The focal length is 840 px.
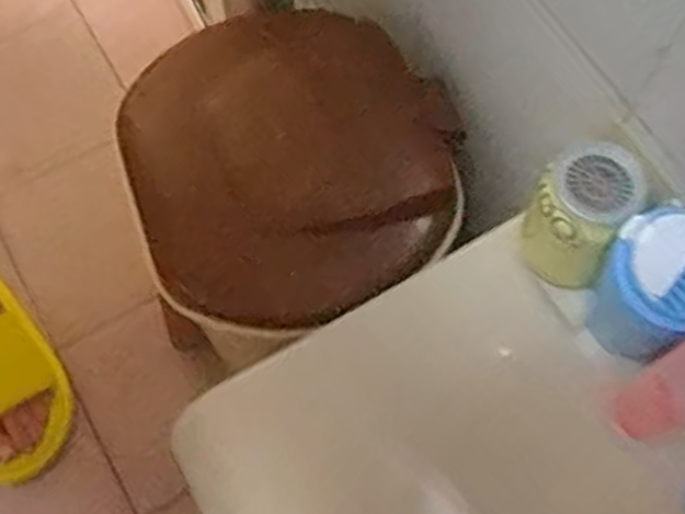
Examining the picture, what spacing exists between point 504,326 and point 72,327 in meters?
0.564

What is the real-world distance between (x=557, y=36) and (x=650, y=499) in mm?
297

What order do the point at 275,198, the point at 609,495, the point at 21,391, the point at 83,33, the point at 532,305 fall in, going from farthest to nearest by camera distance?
the point at 83,33, the point at 21,391, the point at 275,198, the point at 532,305, the point at 609,495

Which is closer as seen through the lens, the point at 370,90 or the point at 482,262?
the point at 482,262

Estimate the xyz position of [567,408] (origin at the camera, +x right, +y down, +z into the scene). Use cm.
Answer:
(14.4, 9.7, 53.1)

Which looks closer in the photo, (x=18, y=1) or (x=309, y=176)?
(x=309, y=176)

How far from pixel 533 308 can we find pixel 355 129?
20.9 centimetres

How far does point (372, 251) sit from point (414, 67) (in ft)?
0.526

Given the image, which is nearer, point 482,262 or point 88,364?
point 482,262

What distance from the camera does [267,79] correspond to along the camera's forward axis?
0.686 m

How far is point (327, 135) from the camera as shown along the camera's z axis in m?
0.669

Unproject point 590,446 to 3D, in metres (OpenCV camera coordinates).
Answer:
(0.155, 0.119, 0.519)

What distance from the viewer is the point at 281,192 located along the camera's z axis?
65.7 cm

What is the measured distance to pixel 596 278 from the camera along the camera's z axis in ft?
1.803

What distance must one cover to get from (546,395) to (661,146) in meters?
0.172

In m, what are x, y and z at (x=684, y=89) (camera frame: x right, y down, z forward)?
(0.188, -0.092, 0.452)

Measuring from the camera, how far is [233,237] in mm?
639

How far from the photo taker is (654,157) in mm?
497

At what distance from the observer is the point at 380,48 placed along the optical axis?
681 mm

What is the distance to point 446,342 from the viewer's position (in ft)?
1.824

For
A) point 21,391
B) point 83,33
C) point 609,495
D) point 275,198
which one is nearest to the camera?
point 609,495

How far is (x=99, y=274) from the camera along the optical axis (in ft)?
3.198

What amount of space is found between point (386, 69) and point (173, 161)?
18.5 centimetres
